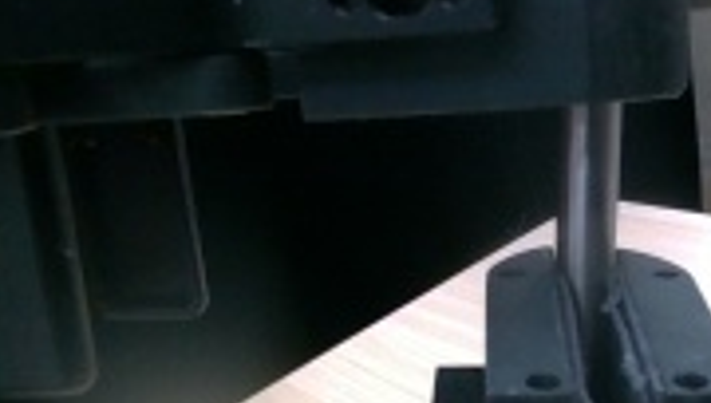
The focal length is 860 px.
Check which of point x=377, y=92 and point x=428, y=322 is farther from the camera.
Point x=428, y=322
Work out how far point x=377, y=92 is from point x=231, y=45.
1.2 centimetres
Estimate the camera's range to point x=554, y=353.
10.2 centimetres
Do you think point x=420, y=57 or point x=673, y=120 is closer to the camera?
Point x=420, y=57
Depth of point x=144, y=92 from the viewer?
7.4 centimetres
